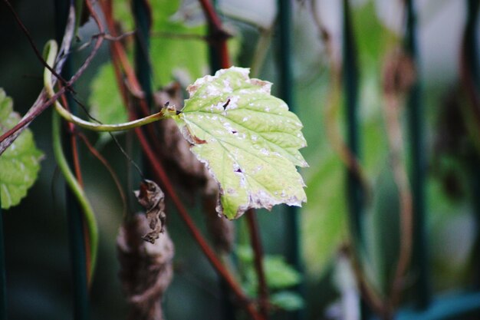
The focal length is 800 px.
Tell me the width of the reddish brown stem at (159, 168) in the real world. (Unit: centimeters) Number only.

0.4

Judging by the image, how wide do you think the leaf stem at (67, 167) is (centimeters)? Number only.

0.4

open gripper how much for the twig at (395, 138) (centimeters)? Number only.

0.8

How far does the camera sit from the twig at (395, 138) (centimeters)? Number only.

54.4

